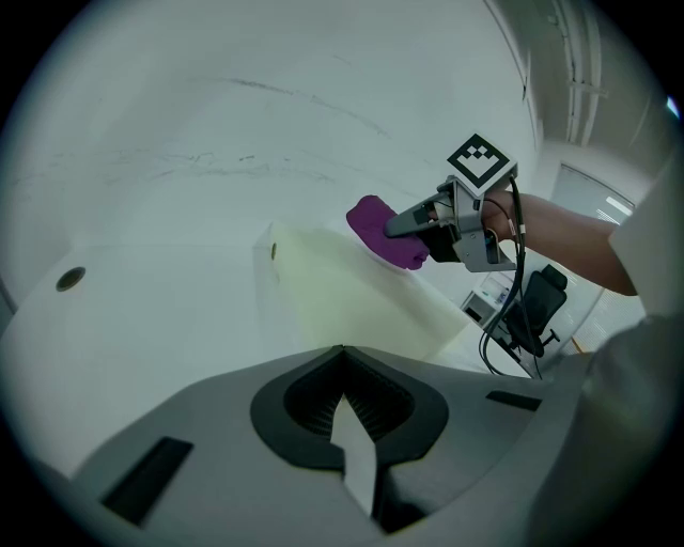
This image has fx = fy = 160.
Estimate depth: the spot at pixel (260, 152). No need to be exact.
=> Close to 23 cm.
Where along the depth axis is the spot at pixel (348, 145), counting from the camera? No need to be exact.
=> About 29 cm from the camera.
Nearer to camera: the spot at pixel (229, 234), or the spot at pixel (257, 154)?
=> The spot at pixel (257, 154).
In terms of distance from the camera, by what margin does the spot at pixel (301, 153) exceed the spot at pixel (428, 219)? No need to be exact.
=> Estimated 7 cm.
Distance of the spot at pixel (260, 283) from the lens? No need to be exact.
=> 24 cm or so.
